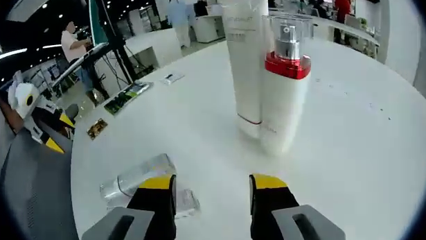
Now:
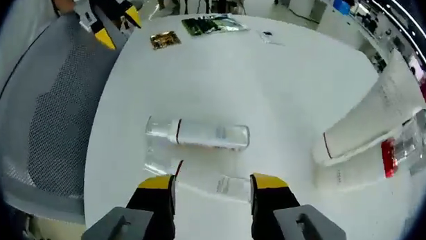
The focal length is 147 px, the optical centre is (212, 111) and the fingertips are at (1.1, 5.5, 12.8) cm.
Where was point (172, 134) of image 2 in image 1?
[116, 187]
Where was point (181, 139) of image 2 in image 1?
[125, 188]
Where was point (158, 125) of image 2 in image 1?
[106, 186]
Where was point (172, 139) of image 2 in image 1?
[119, 192]
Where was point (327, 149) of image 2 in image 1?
[249, 121]
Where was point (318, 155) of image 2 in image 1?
[249, 131]
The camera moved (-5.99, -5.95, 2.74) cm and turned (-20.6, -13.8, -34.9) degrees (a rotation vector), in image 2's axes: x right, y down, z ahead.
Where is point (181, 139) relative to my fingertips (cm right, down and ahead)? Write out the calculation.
Match in image 1: (125, 188)
Lens distortion: large, but it has little effect on this depth
Without the rotation = (125, 188) rotated by (20.6, 13.8, 34.9) degrees = (160, 85)
Parallax in y = 85 − 139 = -54 px
Pixels from centre = 85 − 111 = -26 px
Depth = (focal length × move down − pixels from centre × move ahead) / parallax = (147 × (-5.95) − (-26) × 2.74) / (-54) = (-874.65 − (-71.24)) / (-54) = -803.41 / (-54) = 14.9 cm
Right of the camera = (x − centre x) × depth / focal length = (181 − 212) × 14.9 / 147 = -3.1 cm
Down from the camera = (y − centre y) × depth / focal length = (139 − 111) × 14.9 / 147 = 2.8 cm
Offset = (right, down, depth) − fingertips = (-3.1, 2.8, 14.9) − (1.1, 5.5, 12.8) = (-4.2, -2.7, 2.1) cm
Would closing now pinch that exact spot? no
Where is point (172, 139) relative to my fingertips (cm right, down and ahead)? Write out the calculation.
Match in image 1: (119, 192)
Lens distortion: large, but it has little effect on this depth
Without the rotation = (119, 192) rotated by (20.6, 13.8, 34.9) degrees = (155, 85)
Parallax in y = 85 − 139 = -54 px
Pixels from centre = 85 − 111 = -26 px
Depth = (focal length × move down − pixels from centre × move ahead) / parallax = (147 × (-5.95) − (-26) × 2.74) / (-54) = (-874.65 − (-71.24)) / (-54) = -803.41 / (-54) = 14.9 cm
Right of the camera ≈ -4.2 cm
Down from the camera ≈ 3.0 cm
Offset = (right, down, depth) − fingertips = (-4.2, 3.0, 14.9) − (1.1, 5.5, 12.8) = (-5.3, -2.5, 2.1) cm
Would closing now pinch that exact spot? no
